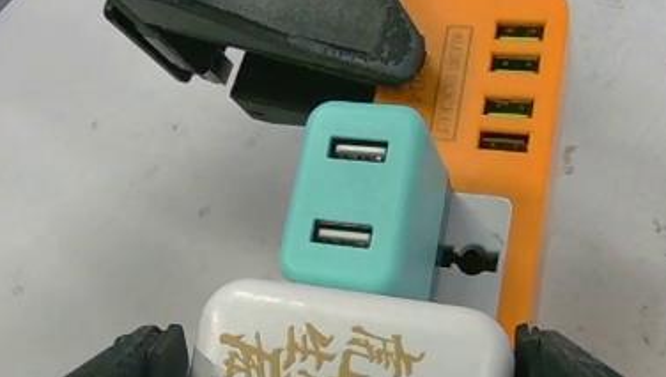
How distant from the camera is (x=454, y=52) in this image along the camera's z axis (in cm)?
20.9

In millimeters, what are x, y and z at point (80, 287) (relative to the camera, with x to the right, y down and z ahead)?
(-139, 55, 426)

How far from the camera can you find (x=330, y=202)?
156 millimetres

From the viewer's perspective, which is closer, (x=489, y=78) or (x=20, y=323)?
(x=489, y=78)

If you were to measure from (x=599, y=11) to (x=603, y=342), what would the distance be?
0.570ft

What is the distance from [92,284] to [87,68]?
7.72 inches

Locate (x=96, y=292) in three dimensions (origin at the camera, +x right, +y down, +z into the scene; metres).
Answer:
(-0.128, 0.057, 0.418)

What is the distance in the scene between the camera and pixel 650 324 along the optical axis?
0.275m

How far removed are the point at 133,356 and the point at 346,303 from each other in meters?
0.037

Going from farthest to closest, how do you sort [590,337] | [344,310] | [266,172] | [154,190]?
1. [154,190]
2. [266,172]
3. [590,337]
4. [344,310]

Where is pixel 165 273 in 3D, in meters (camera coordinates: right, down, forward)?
(-0.087, 0.045, 0.403)

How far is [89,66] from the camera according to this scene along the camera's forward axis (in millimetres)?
556

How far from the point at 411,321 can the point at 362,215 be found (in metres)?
0.030

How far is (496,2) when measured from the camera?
0.211 meters

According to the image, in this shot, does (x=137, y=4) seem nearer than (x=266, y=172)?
Yes

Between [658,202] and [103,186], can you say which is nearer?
[658,202]

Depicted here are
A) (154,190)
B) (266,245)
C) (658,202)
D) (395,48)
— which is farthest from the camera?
(154,190)

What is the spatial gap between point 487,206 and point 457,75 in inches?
1.60

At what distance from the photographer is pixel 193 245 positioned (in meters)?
0.406

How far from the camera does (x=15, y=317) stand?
1.431 ft

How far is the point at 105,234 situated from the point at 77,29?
221 millimetres

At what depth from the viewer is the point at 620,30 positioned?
0.362m

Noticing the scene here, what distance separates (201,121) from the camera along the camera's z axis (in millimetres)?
464
